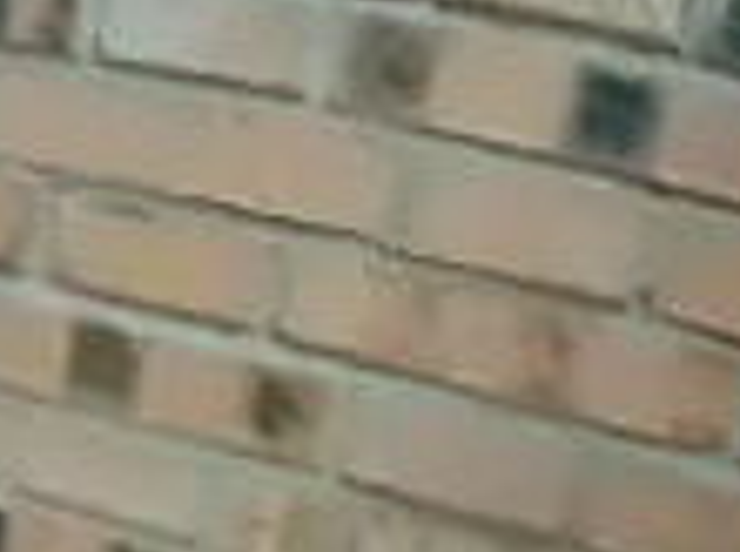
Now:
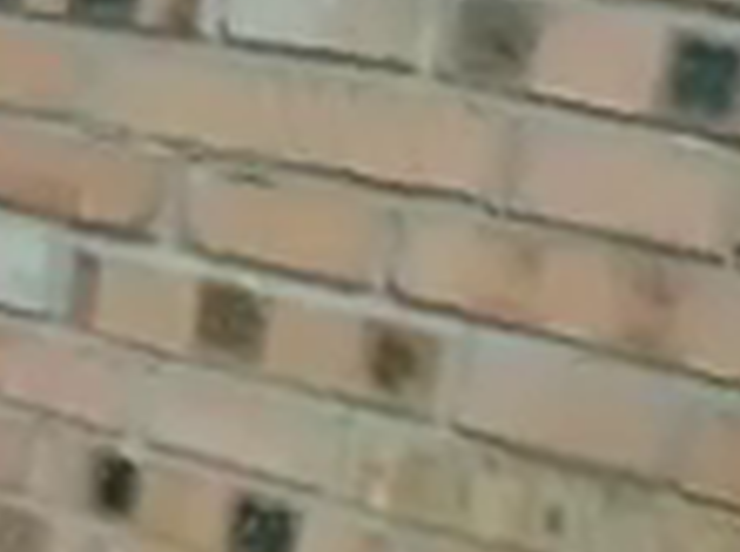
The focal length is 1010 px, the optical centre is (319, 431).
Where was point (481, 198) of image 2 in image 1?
[371, 237]
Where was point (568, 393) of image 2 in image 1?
[462, 444]
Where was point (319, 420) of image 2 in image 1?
[198, 469]
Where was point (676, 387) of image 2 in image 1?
[576, 438]
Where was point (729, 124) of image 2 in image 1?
[638, 163]
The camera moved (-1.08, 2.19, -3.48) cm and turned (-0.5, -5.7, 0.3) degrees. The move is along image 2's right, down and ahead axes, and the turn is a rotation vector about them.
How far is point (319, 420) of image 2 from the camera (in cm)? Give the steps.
Match in image 1: (198, 469)
Lens distortion: small
Without the rotation = (198, 469) rotated by (0.5, 5.7, -0.3) degrees = (299, 460)
Disparity in y = 460 − 420 = 40 px
Pixels from centre = 460 − 431 = 29 px
Depth = (focal length × move down − pixels from centre × move ahead) ÷ disparity = (1010 × 2.19 − 29 × (-3.48)) ÷ 40 = (2211.9 − (-100.92)) ÷ 40 = 2312.82 ÷ 40 = 57.8 cm
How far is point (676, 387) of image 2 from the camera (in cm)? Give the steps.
Match in image 1: (576, 438)
Lens distortion: too large to triangulate
Depth ≈ 51.0 cm
